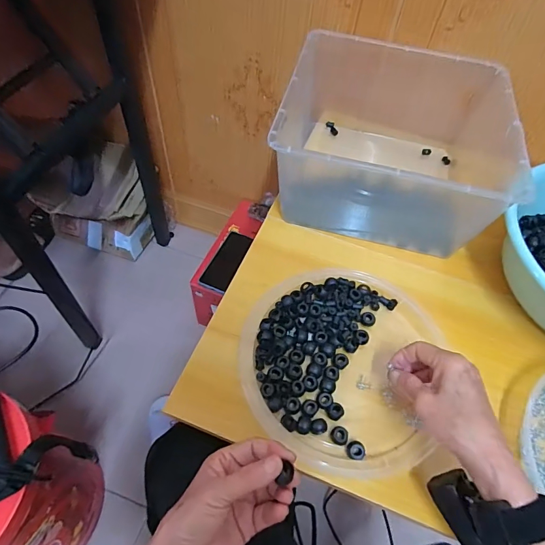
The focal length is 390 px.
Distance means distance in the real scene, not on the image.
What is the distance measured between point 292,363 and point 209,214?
79.4 centimetres

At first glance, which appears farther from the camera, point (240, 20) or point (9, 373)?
point (9, 373)

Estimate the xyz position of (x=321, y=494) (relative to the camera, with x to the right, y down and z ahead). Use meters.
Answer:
(0.099, 0.452, 0.795)

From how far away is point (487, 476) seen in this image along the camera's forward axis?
0.292 m

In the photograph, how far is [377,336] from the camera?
459 millimetres

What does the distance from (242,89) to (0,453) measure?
0.705 meters

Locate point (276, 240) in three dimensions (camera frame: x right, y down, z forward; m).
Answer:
(0.005, -0.044, 0.535)

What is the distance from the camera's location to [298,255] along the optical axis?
0.528m

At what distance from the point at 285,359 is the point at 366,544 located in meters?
0.565

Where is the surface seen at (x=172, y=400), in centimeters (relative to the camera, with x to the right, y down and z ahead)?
(-10.4, 13.3, 40.7)

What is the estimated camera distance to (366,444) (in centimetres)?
39.0

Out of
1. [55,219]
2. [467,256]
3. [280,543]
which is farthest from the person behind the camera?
[55,219]

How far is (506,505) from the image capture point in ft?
0.913

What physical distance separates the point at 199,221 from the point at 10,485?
80.7 cm

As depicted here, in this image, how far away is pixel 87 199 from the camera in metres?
0.975

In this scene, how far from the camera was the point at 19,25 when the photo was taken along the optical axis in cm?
57.2

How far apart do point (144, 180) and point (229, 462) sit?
2.610ft

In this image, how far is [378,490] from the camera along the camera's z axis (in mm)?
368

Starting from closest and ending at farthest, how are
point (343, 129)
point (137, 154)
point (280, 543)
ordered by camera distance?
1. point (280, 543)
2. point (343, 129)
3. point (137, 154)

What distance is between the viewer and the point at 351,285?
0.492 m

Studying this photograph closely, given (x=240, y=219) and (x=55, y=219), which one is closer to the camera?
(x=240, y=219)

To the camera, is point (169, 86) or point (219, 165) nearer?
point (169, 86)

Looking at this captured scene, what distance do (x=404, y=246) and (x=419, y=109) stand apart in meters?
0.260
